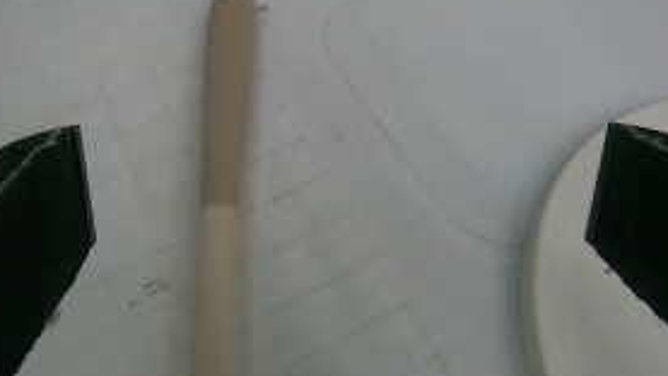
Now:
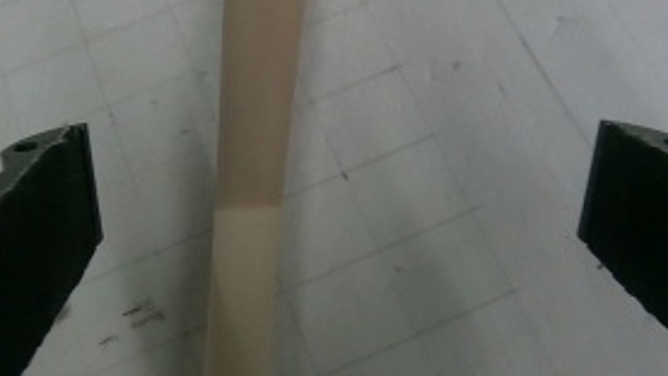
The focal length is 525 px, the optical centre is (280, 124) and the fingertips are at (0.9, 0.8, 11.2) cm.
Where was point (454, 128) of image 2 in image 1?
[339, 170]
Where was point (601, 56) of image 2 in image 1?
[421, 127]
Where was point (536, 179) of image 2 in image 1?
[387, 195]
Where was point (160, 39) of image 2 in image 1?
[164, 131]
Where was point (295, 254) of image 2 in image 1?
[246, 245]
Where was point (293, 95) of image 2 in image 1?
[242, 153]
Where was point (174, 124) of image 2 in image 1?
[174, 178]
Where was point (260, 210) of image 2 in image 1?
[225, 208]
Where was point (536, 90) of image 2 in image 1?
[385, 147]
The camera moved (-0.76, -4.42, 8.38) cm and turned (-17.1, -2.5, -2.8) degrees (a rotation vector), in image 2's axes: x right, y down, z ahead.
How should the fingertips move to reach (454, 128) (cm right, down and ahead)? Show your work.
Match in image 1: (339, 170)
Lens distortion: small
Corrected for the turn = (339, 170) rotated by (17.1, 2.5, 2.8) degrees = (365, 15)
Disparity in y = 15 − 128 = -113 px
Pixels from centre = 15 − 124 = -109 px
Depth = (focal length × move down − pixels from centre × move ahead) ÷ disparity = (525 × (-4.42) − (-109) × 8.38) ÷ (-113) = (-2320.5 − (-913.42)) ÷ (-113) = -1407.08 ÷ (-113) = 12.5 cm
Right of the camera = (x − centre x) × depth ÷ focal length = (454 − 280) × 12.5 ÷ 525 = 4.1 cm
Down from the camera = (y − centre y) × depth ÷ focal length = (128 − 124) × 12.5 ÷ 525 = 0.1 cm
Offset = (right, down, depth) − fingertips = (4.1, 0.1, 12.5) − (0.9, 0.8, 11.2) = (3.2, -0.7, 1.3) cm
If I closed now, would that point be between the fingertips? maybe
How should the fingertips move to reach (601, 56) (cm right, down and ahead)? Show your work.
Match in image 1: (421, 127)
Lens distortion: small
Corrected for the turn = (421, 127) rotated by (17.1, 2.5, 2.8) degrees = (456, -27)
Disparity in x = 456 − 601 = -145 px
Pixels from centre = 456 − 280 = 176 px
Depth = (focal length × move right − pixels from centre × move ahead) ÷ disparity = (525 × (-0.76) − 176 × 8.38) ÷ (-145) = (-399 − 1474.88) ÷ (-145) = -1873.88 ÷ (-145) = 12.9 cm
Right of the camera = (x − centre x) × depth ÷ focal length = (601 − 280) × 12.9 ÷ 525 = 7.9 cm
Down from the camera = (y − centre y) × depth ÷ focal length = (56 − 124) × 12.9 ÷ 525 = -1.7 cm
Offset = (right, down, depth) − fingertips = (7.9, -1.7, 12.9) − (0.9, 0.8, 11.2) = (7.0, -2.5, 1.7) cm
If I closed now, would that point be between the fingertips? no
